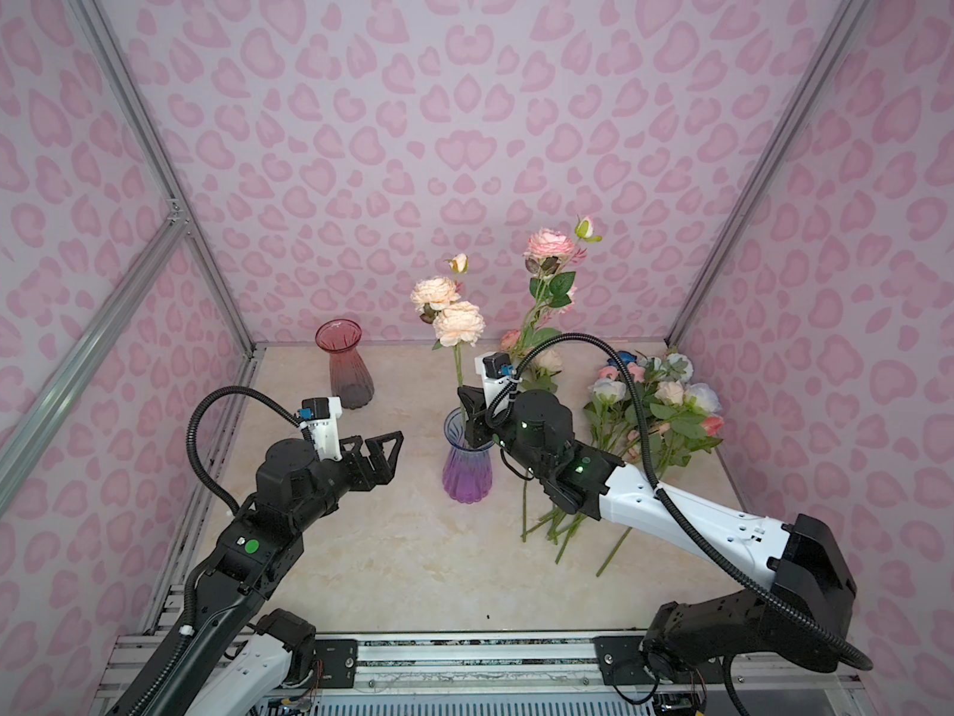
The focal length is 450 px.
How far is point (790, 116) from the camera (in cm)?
81.3
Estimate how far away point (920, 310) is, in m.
0.638
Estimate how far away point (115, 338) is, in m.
0.734
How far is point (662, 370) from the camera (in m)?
1.107
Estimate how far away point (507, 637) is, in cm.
78.2
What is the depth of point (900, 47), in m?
0.654
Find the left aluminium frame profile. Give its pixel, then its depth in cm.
(170, 231), 89.3 cm
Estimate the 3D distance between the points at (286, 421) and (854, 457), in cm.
91.8
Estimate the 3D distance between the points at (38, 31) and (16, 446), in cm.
58.9
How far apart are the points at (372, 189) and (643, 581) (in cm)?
95.1
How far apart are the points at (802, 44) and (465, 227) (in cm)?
64.6
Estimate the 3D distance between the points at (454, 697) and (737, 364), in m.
0.910
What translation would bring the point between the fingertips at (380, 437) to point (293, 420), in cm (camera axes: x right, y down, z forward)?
-10.4, -3.7, -11.1
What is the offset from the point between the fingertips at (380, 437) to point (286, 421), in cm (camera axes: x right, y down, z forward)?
-11.1, -3.7, -11.7
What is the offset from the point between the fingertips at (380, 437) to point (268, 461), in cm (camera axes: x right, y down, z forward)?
-10.3, 0.2, -20.0
